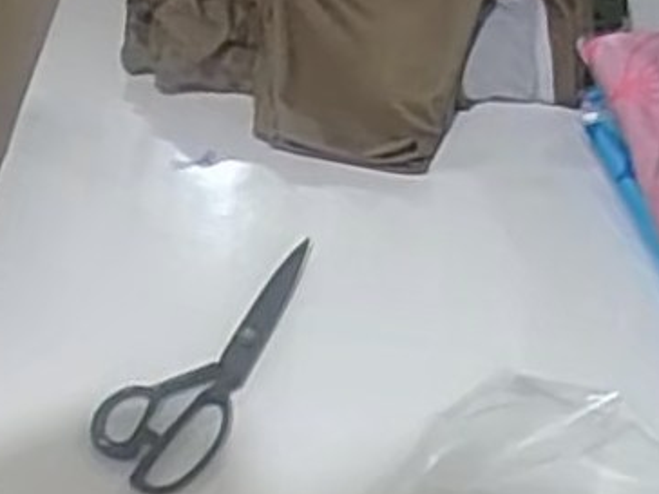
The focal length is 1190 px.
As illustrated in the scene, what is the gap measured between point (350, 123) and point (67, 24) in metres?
0.298

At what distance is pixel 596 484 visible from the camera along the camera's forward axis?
2.154 ft

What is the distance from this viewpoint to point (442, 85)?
3.050ft

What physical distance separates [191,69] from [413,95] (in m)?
0.177

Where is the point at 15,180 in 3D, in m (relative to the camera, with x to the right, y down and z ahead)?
(-0.235, -0.050, 0.889)

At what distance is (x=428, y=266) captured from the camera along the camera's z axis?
0.836m

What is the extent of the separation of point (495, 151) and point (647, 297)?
19.3cm

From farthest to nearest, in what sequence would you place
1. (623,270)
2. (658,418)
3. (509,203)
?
(509,203), (623,270), (658,418)

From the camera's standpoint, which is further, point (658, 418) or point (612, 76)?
point (612, 76)

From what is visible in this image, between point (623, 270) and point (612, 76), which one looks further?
point (612, 76)

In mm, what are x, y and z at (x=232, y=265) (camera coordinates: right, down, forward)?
(-69, 13, 851)

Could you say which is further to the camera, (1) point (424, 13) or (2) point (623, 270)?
(1) point (424, 13)

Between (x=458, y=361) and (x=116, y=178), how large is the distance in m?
0.304

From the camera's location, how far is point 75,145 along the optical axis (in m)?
0.925

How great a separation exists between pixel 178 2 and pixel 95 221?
200mm

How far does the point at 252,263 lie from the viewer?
33.32 inches

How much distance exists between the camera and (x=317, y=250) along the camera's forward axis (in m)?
0.853

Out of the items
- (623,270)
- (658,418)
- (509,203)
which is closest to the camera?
(658,418)

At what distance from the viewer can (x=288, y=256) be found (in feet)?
2.639

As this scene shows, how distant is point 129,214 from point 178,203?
3.7cm

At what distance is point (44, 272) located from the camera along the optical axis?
0.830 m

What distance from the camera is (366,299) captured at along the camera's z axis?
32.57 inches

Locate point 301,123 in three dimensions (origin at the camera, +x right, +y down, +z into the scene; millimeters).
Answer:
(-21, -93, 903)
